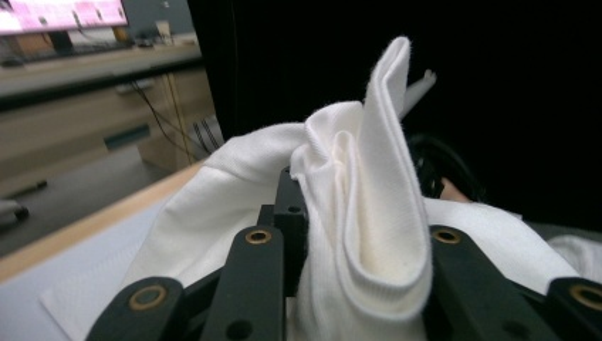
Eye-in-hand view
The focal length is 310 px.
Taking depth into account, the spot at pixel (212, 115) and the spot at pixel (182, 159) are 0.32m apart.
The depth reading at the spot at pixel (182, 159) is 1.76m.
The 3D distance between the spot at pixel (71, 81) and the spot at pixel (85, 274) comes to 1.08m.
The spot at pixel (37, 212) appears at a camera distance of 1.55m.
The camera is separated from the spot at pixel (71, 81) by 1.15m.
